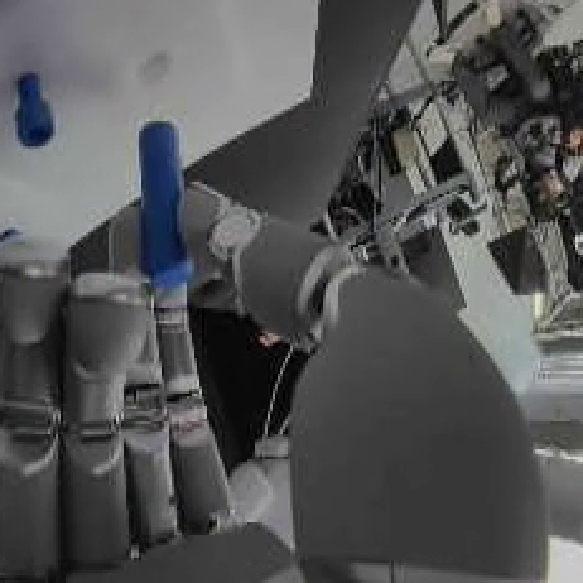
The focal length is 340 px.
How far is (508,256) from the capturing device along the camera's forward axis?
8.893ft

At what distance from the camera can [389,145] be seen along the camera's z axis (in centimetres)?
126.0

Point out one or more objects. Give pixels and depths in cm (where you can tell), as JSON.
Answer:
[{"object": "blue peg", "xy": [160, 198]}, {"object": "short blue pin", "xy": [31, 107], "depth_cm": 8.7}]

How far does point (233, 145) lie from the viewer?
0.245 m

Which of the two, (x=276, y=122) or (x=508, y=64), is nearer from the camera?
(x=276, y=122)

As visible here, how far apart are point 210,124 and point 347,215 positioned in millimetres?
1709

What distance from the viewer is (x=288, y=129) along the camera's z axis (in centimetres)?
26.8

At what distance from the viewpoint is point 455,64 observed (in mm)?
2052

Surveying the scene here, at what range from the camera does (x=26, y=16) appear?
0.071 meters

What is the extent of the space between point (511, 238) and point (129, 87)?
10.701ft

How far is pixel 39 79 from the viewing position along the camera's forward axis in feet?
0.302

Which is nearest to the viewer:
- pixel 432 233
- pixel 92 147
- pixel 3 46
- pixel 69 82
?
pixel 3 46

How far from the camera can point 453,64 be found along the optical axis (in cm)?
204.2

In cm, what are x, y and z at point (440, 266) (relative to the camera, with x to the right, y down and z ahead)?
(60.9, -8.9, 132.9)

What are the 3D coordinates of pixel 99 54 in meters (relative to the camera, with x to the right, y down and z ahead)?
(-0.070, -0.075, 0.105)

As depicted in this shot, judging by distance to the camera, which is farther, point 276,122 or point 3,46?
point 276,122

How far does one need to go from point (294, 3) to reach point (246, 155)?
137mm

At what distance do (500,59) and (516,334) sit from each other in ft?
6.627
